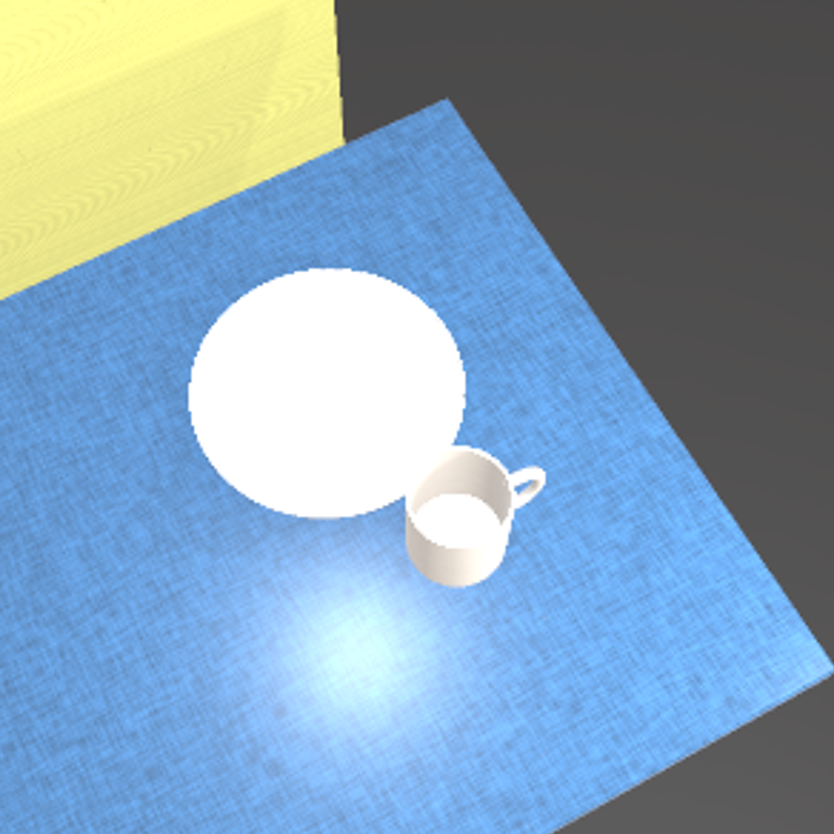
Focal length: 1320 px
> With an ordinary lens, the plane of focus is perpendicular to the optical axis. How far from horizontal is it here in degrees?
25 deg.
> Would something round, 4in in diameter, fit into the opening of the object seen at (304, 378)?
Yes.
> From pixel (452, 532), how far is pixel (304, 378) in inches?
8in.
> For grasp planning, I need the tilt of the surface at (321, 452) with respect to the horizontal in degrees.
0 deg.
